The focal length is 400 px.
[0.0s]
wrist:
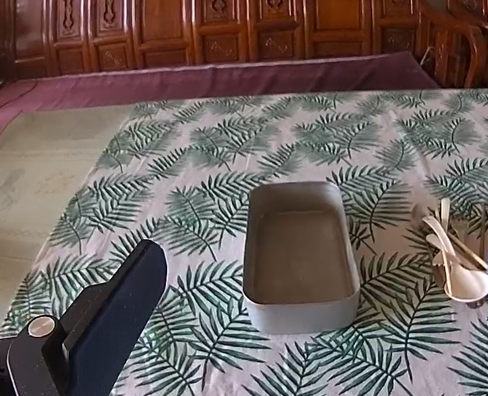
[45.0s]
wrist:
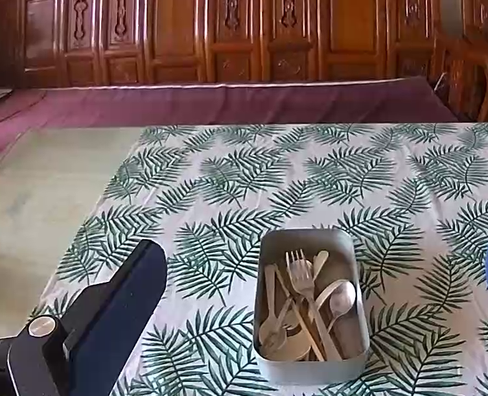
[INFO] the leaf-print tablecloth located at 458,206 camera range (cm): 61.5
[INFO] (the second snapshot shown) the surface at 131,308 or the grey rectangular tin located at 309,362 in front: surface at 131,308
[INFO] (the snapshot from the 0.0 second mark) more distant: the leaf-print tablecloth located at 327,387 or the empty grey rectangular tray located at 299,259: empty grey rectangular tray
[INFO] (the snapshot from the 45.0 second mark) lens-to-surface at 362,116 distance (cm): 118.4
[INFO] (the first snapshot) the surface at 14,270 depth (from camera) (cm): 53.1
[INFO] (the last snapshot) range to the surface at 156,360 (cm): 45.3
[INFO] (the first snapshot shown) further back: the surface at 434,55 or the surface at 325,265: surface at 434,55
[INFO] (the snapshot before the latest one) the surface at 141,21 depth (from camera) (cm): 150.4
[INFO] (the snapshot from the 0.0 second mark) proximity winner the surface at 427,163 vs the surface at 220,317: surface at 220,317
